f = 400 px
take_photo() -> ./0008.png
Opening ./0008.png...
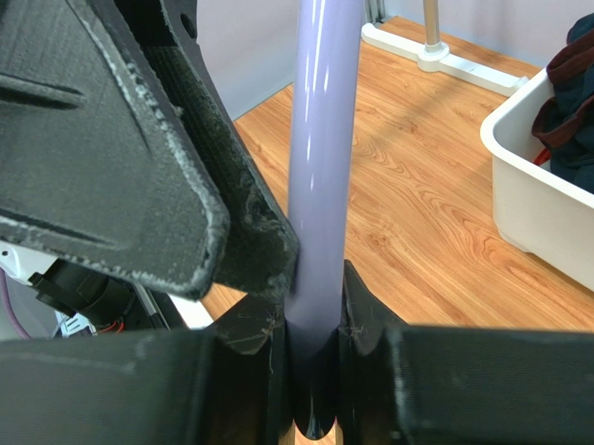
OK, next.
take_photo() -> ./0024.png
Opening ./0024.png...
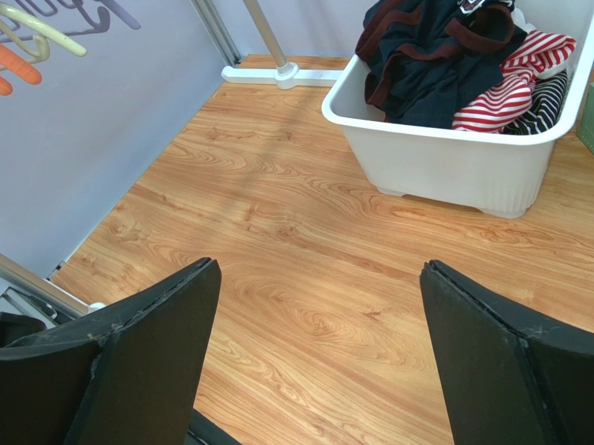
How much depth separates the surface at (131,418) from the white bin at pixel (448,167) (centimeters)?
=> Roughly 36.2 cm farther from the camera.
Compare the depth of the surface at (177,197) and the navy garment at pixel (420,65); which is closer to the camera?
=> the navy garment at pixel (420,65)
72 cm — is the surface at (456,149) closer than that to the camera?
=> yep
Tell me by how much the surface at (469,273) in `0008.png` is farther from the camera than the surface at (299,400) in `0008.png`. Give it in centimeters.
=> Just about 39.5 cm.
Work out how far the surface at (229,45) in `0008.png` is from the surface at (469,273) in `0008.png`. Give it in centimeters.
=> They're about 60.4 cm apart.
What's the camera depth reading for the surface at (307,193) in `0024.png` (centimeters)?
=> Maybe 65.9 cm.
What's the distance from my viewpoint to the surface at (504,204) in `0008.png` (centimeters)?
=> 44.1 cm from the camera.
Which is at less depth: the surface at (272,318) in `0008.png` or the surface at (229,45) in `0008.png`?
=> That's the surface at (272,318) in `0008.png`.
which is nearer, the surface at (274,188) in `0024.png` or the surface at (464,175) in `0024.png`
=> The surface at (464,175) in `0024.png`, by the look of it.
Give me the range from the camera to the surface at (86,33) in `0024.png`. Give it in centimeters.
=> Its depth is about 78.6 cm.
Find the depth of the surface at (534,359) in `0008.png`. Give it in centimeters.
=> It's about 3.2 cm away.
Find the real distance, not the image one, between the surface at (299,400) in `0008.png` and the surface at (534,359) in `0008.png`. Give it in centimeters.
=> It's about 6.3 cm.
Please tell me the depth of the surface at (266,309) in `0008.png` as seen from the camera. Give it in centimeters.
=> The depth is 9.4 cm.
